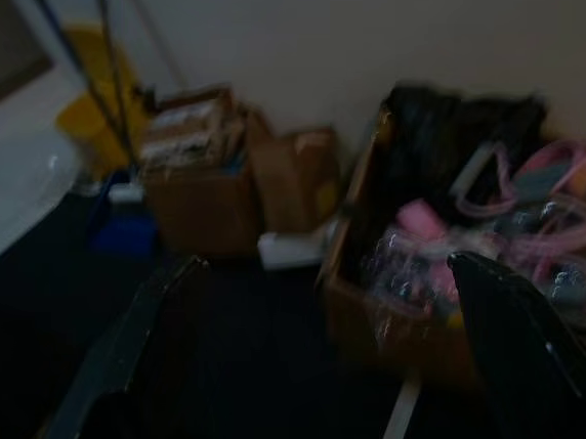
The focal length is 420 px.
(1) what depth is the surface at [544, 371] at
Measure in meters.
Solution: Approx. 0.070 m.
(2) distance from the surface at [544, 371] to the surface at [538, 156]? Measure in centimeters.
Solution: Approx. 68.1 cm.
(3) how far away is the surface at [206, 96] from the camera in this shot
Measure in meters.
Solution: Approx. 0.972 m.
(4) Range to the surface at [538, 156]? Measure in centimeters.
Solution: Approx. 64.5 cm.
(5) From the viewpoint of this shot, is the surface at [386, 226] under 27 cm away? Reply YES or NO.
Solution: NO.
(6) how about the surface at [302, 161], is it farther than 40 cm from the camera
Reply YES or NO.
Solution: YES.
